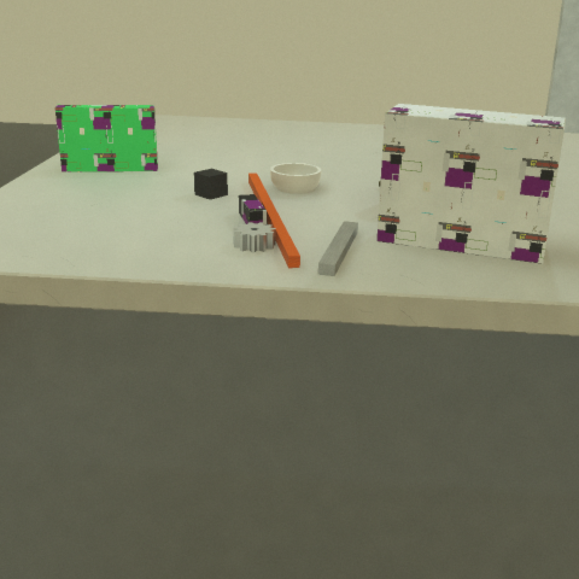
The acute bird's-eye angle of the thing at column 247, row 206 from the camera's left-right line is 76 deg.
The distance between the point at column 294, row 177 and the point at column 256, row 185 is 4.5 centimeters.
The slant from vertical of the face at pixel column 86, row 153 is 0 deg.
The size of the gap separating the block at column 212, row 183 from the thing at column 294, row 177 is 5.5 centimeters.
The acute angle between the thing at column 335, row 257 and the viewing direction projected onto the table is 14 deg.
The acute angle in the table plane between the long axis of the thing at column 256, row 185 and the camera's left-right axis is 80 deg.
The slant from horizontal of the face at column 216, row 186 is 90 deg.
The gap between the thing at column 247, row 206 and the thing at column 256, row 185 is 0.4 centimeters.
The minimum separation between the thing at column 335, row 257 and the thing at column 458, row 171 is 2.2 centimeters.
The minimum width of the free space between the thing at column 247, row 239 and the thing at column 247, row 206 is 2.2 centimeters.
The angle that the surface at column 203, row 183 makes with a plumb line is 0 deg.
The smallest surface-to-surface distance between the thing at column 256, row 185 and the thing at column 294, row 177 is 1.3 centimeters.
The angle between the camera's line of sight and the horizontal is 23 deg.
